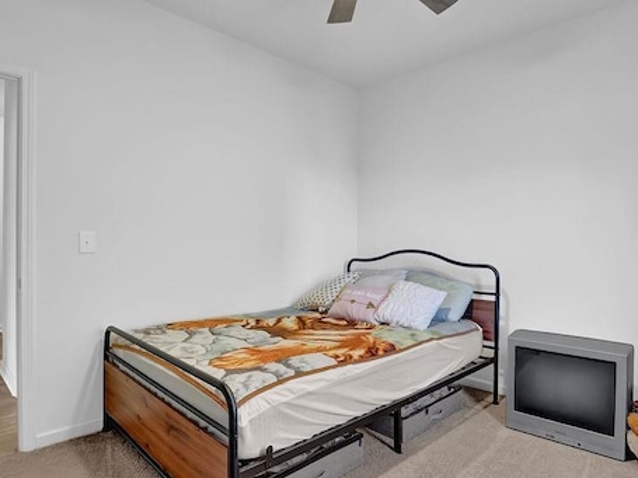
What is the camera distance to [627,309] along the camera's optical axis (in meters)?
2.48

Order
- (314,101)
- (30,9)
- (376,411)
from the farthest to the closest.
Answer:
(314,101) > (30,9) > (376,411)

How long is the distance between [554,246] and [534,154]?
674 mm

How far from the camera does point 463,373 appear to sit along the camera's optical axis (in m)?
2.69

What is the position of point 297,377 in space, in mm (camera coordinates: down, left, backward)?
(571, 79, -1769)

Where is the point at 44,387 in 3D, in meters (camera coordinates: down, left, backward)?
(0.84, 1.52, -2.59)

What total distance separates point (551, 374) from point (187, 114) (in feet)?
9.50

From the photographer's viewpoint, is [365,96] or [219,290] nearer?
[219,290]

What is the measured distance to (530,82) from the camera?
298 centimetres

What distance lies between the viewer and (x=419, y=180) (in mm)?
3691

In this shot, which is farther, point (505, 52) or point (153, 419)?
point (505, 52)

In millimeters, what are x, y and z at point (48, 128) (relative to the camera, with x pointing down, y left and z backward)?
(-607, 1470, -2576)

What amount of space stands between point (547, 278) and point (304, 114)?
2.39m

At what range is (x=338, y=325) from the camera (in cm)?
289

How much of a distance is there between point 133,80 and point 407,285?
2.23 meters

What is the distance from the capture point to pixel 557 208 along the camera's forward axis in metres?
2.83

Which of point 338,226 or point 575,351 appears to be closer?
point 575,351

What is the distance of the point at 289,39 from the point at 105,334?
2.38 meters

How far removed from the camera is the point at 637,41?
2.47 metres

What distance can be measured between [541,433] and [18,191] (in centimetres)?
328

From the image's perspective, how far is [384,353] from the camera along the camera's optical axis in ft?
7.12

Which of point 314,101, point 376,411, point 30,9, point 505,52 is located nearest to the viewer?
point 376,411

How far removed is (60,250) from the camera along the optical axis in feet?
8.58
